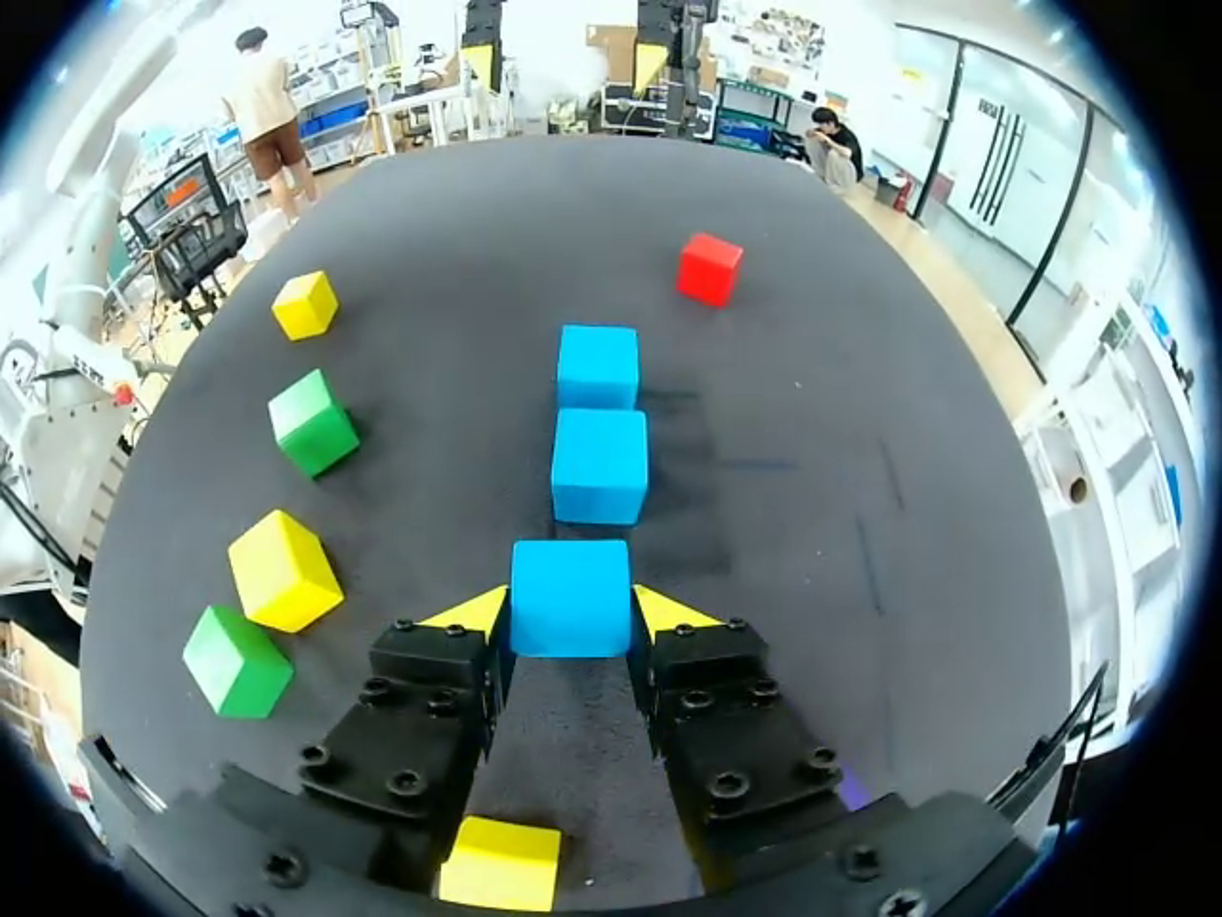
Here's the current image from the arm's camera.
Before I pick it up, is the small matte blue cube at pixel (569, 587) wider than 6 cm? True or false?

False.

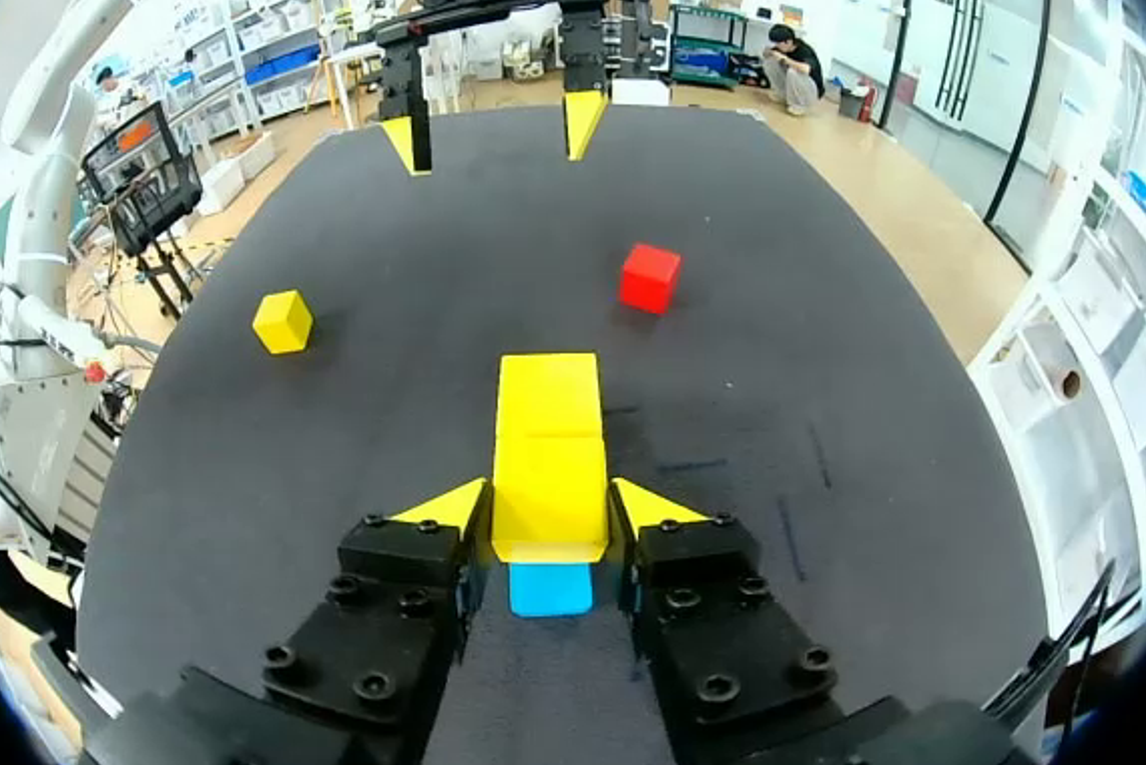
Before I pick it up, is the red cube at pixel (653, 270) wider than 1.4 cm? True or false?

True.

